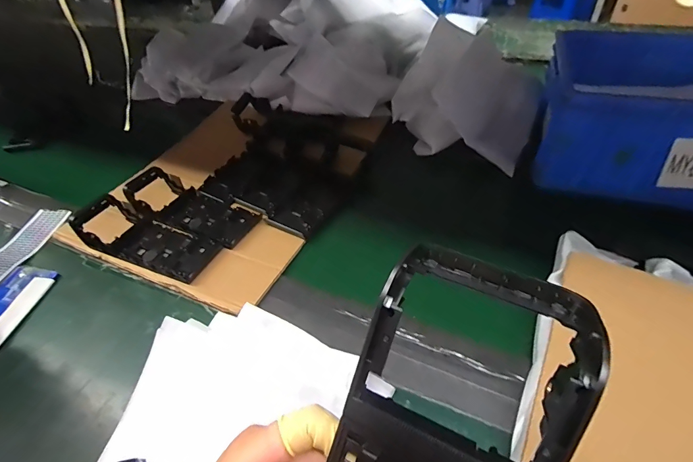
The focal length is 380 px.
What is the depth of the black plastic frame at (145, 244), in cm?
54.8
